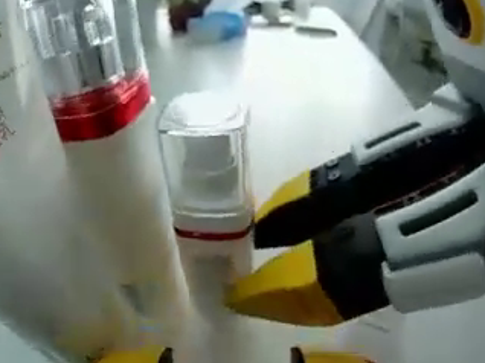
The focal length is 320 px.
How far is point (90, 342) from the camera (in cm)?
9.4
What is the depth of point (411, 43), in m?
1.488
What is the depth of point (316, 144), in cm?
30.8
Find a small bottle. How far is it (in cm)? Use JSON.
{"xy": [203, 125], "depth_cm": 9.2}
